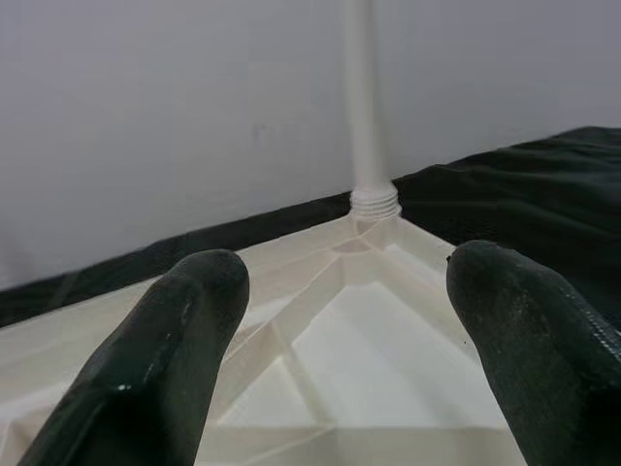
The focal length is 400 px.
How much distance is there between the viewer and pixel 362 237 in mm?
374

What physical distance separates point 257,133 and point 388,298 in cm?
36.3

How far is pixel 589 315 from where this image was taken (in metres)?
0.065

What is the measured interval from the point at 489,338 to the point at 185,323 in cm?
6.3

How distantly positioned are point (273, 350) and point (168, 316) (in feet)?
0.727

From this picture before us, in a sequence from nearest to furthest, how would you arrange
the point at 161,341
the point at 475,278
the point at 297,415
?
the point at 161,341, the point at 475,278, the point at 297,415

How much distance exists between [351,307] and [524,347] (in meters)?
0.245

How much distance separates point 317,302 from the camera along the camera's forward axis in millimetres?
324

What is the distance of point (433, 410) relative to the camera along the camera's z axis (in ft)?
0.683

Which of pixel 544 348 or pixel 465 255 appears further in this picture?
pixel 465 255

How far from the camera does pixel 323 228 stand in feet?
1.233

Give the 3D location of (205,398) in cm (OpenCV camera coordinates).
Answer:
(-2.1, 3.3, 7.7)

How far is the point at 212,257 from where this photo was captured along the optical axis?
93 millimetres

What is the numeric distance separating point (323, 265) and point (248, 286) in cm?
25.4

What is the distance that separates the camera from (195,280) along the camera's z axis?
0.077 metres

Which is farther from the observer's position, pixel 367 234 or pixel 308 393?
pixel 367 234

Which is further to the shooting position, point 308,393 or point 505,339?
point 308,393

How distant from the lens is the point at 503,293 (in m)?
0.078

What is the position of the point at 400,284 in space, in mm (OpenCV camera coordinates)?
(68, 42, 312)

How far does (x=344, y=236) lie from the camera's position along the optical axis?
375 millimetres

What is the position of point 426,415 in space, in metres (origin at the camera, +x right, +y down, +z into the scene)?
(0.059, 0.096, 0.205)

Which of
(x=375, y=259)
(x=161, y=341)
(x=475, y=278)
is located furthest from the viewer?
(x=375, y=259)

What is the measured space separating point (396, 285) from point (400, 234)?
60 mm
